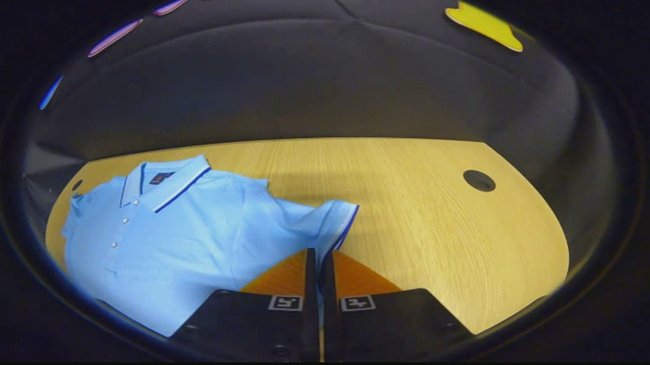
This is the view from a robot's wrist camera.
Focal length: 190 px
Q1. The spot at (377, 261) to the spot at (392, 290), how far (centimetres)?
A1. 5.8

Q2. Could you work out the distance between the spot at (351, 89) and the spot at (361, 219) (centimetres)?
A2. 20.1

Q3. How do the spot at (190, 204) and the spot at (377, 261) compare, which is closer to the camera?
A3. spot at (377, 261)

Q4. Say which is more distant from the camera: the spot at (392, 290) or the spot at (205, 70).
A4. spot at (205, 70)

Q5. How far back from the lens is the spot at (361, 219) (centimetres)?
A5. 16.6

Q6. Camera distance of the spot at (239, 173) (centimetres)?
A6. 22.5

